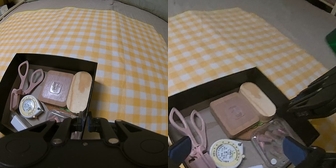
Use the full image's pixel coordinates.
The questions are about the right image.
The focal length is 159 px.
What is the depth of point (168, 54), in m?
0.380
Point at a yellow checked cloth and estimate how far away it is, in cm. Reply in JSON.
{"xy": [174, 42], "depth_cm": 41.5}
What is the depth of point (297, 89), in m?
0.391
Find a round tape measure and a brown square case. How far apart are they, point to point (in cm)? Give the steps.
Round tape measure: at (227, 155), depth ≈ 23.6 cm
Brown square case: at (235, 114), depth ≈ 27.6 cm
Offset in the image plane ≈ 6.3 cm
Depth offset = 27.6 − 23.6 = 4.0 cm
Straight-line distance = √(offset in the image plane² + depth offset²) = √(6.3² + 4.0²) = 7.5 cm
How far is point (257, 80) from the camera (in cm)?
31.5
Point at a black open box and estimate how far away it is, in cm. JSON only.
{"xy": [203, 86], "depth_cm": 25.7}
